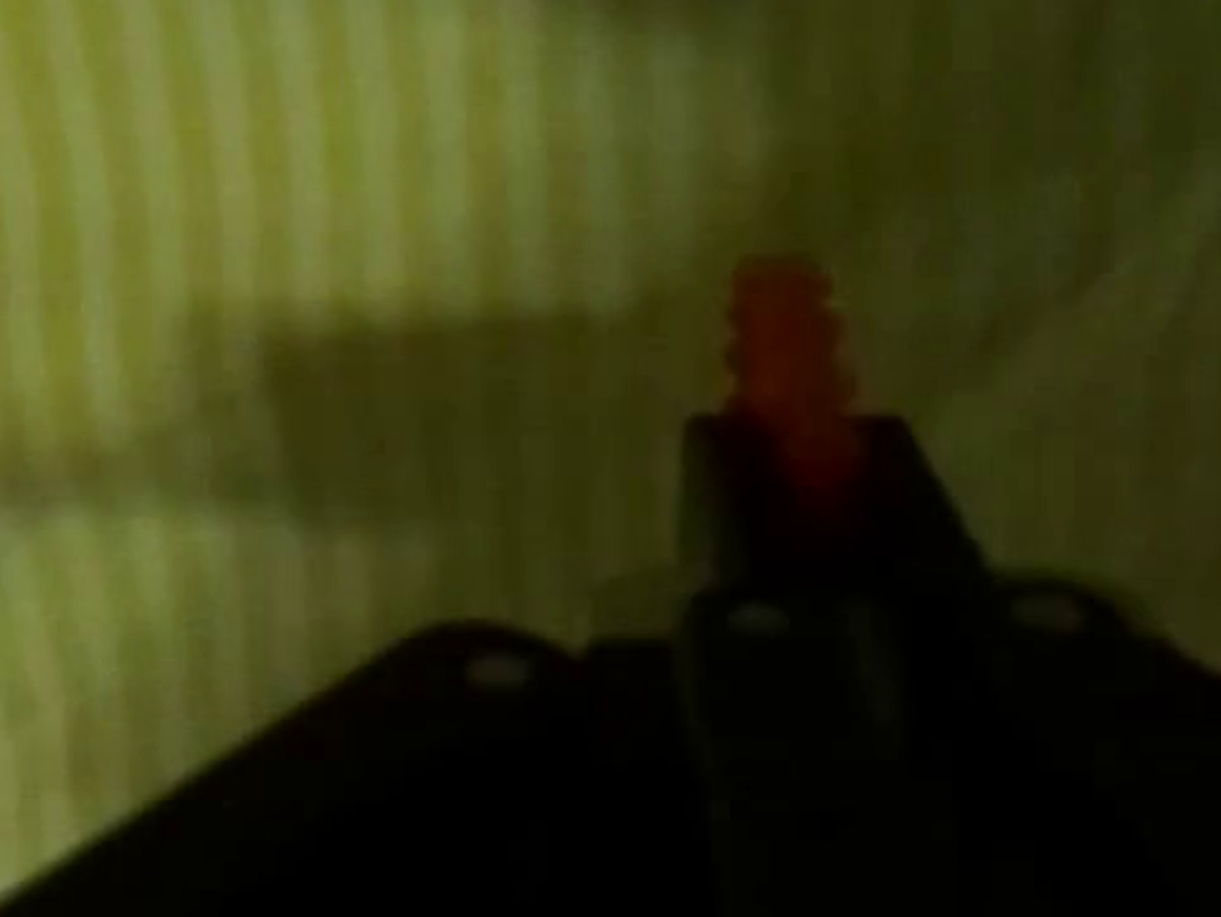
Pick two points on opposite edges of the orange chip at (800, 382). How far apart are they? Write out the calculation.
True size ≈ 1.1 cm
Opposite edges: (729, 389), (853, 378)
Size in the image = √((853 − 729)² + (389 − 378)²) = 124 px
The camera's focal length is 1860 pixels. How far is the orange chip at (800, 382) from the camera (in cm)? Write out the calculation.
Depth = focal length × true size ÷ size in the image = 1860 × 1.1 ÷ 124 = 16.5 cm
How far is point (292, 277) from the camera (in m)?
0.206
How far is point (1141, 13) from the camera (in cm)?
19.4
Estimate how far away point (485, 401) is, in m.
0.212
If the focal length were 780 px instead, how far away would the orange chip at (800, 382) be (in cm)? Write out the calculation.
Depth = focal length × true size ÷ size in the image = 780 × 1.1 ÷ 124 = 6.9 cm
